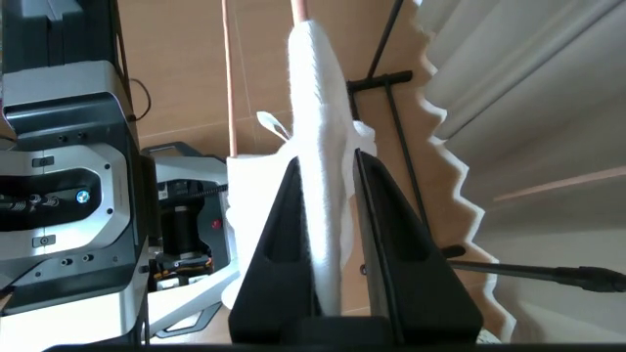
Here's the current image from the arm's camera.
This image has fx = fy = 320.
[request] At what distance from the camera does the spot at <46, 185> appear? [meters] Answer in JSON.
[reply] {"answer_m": 0.414}
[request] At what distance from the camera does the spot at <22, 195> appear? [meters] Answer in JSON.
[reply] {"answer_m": 0.409}
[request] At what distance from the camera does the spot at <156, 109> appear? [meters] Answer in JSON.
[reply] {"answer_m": 1.323}
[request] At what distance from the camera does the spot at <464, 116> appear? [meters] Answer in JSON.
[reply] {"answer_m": 1.192}
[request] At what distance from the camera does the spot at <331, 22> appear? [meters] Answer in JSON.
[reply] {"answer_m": 1.475}
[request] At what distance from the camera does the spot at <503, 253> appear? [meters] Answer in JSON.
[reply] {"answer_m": 1.159}
